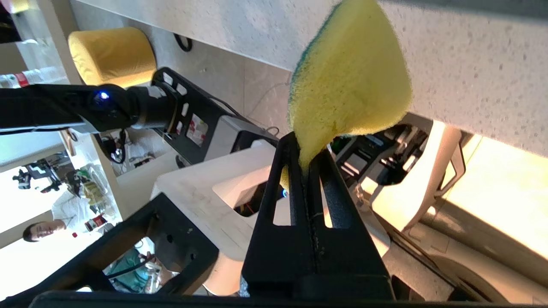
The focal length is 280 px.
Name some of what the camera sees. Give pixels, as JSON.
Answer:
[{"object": "yellow-and-green sponge", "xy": [351, 90]}]

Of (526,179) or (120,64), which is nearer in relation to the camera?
(526,179)

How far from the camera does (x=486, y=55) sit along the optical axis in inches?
9.21

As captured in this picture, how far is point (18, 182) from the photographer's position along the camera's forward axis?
360.0 centimetres

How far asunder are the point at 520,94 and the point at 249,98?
5.005ft

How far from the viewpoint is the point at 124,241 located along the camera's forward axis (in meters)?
0.27

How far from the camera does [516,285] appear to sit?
1036mm

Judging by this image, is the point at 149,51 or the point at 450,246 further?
the point at 149,51

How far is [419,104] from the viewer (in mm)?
286

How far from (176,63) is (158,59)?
0.732ft

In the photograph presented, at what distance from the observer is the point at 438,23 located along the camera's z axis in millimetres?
246

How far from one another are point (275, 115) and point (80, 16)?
259.2cm

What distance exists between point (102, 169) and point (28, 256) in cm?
295.6

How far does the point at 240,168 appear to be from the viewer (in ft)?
1.27

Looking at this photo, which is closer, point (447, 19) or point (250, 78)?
point (447, 19)

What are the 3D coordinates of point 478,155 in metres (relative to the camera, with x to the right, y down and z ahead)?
(0.769, 0.008, 1.033)

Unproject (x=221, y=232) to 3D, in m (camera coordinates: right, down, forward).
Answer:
(-0.052, 0.077, 0.273)

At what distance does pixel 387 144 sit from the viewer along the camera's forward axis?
3.302ft
